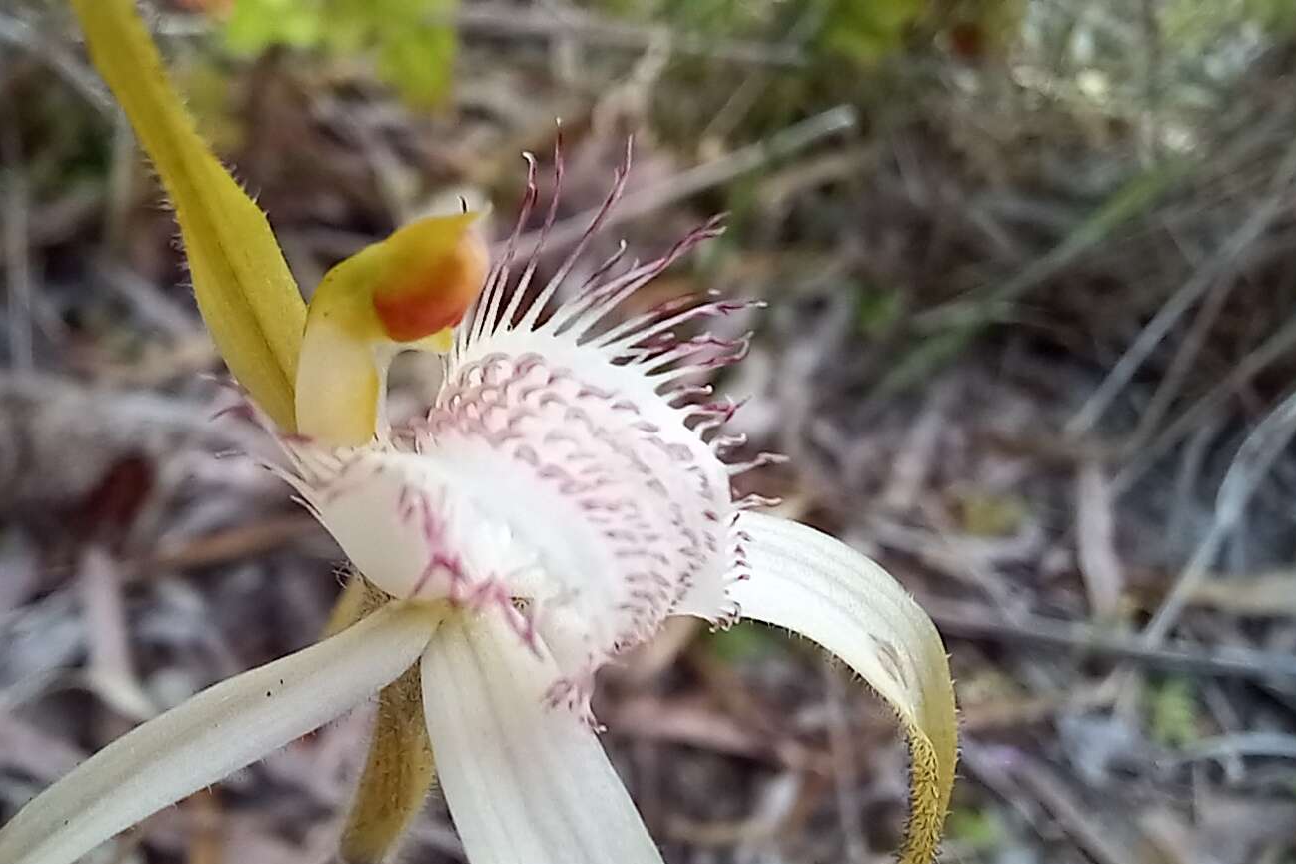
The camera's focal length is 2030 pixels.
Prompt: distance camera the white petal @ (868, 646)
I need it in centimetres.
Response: 10 centimeters

